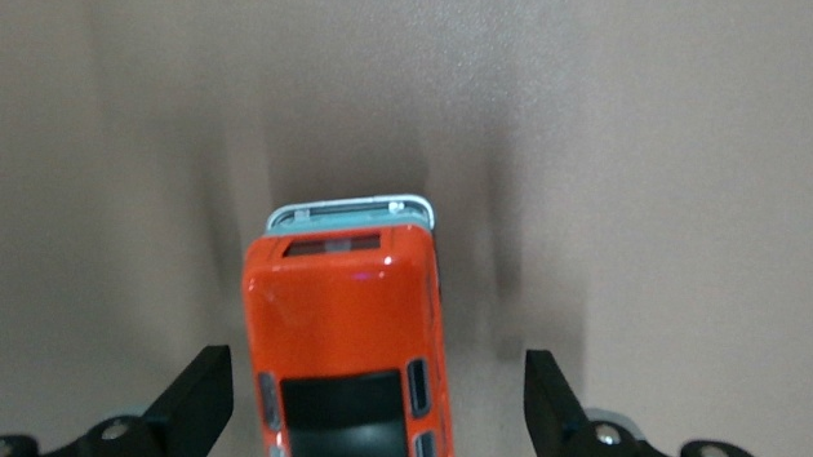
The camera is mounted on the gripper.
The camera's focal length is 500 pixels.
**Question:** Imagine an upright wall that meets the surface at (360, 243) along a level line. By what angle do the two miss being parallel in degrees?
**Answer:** 17°

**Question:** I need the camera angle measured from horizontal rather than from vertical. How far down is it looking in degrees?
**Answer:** 77°

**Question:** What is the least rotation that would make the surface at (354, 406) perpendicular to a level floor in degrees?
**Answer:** 89°

